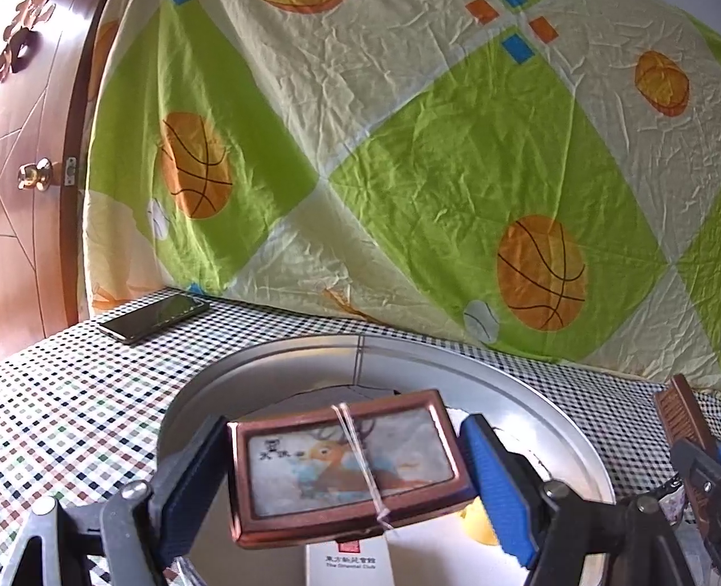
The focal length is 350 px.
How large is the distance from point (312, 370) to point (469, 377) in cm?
13.7

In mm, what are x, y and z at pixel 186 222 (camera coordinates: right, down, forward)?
(-256, -110, 467)

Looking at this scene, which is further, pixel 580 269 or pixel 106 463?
pixel 580 269

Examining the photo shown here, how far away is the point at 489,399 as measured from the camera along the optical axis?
27.6 centimetres

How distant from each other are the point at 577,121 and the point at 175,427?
552 millimetres

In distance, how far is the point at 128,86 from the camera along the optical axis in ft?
1.36

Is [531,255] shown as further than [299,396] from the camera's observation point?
Yes

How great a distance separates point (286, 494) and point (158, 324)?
0.38m

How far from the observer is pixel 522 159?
0.40 meters

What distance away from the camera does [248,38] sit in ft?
1.29

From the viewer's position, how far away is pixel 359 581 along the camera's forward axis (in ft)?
0.38

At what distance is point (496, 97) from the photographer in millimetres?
380

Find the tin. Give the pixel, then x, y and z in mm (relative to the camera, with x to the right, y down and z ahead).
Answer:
(555, 410), at (146, 83, 219)

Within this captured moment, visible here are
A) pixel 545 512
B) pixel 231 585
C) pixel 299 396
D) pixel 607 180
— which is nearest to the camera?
pixel 545 512

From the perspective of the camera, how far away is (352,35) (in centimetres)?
37.8

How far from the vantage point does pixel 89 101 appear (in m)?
0.42

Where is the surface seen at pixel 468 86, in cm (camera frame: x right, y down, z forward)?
(14.0, -27.1, 38.1)

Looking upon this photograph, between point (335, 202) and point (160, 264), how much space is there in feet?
1.01
